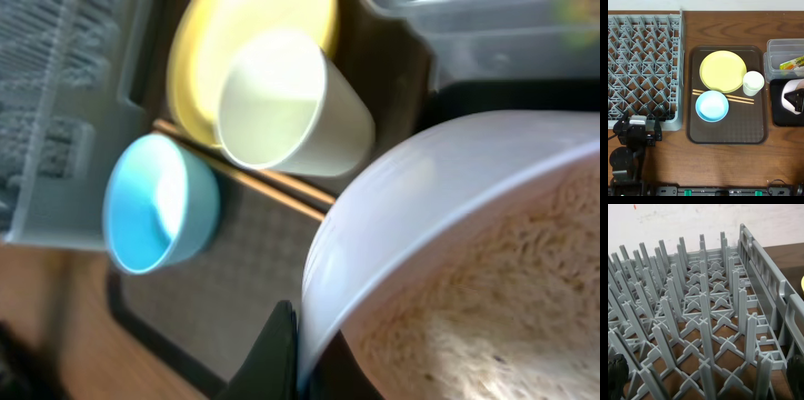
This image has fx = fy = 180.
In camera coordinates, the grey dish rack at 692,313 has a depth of 32.4 centimetres.
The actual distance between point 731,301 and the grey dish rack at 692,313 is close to 8.2 centimetres.
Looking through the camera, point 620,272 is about 34.0 centimetres away.
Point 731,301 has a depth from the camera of 34.9 centimetres.
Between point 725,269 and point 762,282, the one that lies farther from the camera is point 725,269.
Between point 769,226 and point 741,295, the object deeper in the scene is point 769,226.
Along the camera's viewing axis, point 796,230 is 55.1 centimetres out.
